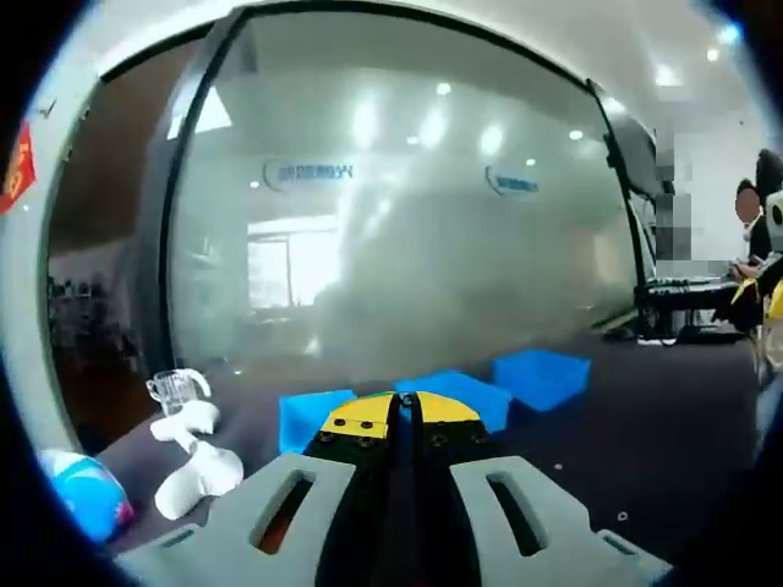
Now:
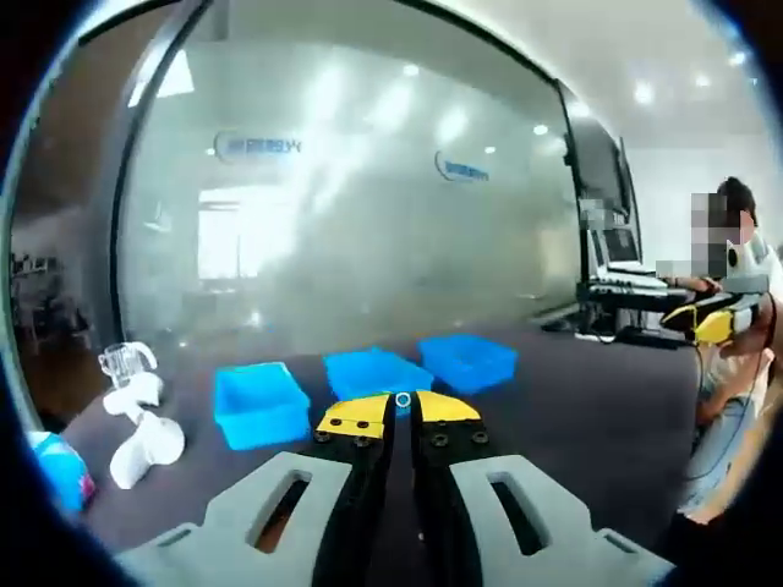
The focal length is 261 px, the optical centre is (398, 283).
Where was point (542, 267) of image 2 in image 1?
[598, 275]
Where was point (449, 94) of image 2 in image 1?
[484, 108]
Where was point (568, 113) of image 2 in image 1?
[606, 113]
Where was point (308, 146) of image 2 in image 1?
[357, 169]
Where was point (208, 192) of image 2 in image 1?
[256, 223]
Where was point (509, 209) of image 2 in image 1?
[560, 218]
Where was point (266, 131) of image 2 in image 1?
[309, 158]
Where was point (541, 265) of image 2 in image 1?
[597, 273]
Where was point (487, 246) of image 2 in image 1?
[543, 258]
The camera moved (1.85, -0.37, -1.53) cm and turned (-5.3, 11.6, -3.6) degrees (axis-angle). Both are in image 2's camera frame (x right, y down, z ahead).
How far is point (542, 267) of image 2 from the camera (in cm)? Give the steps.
Match in image 1: (598, 275)
Lens distortion: too large to triangulate
Depth by eye ≈ 102.0 cm
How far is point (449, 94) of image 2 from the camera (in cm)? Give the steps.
Match in image 1: (484, 108)
Lens distortion: too large to triangulate
Depth by eye ≈ 77.4 cm
